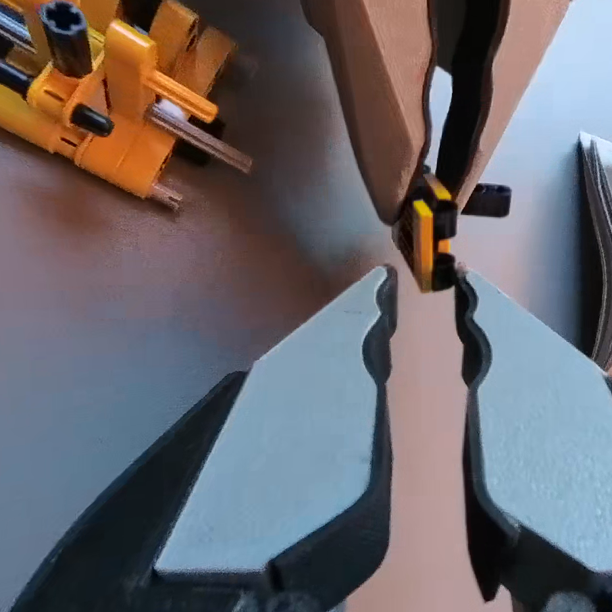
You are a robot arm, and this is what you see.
1. How far from the camera would you say pixel <476, 57> is?
It's 0.127 m away.
2. is pixel <240, 303> further away than 0.08 m from cam
Answer yes or no.
yes
3. does pixel <20, 283> sit further than 0.1 m away from the lens
Answer yes or no.
yes
4. Checking: how far is pixel <99, 569> from pixel <476, 57>?
Looks like 0.128 m.
5. How far is pixel <280, 505> from where the picture was taken?
Roughly 0.073 m from the viewpoint.
6. How far is it from pixel <240, 303> over to pixel <303, 374>?
Looks like 0.069 m.
7. Looking at this photo, what's the depth of pixel <368, 451>?
About 0.079 m from the camera.
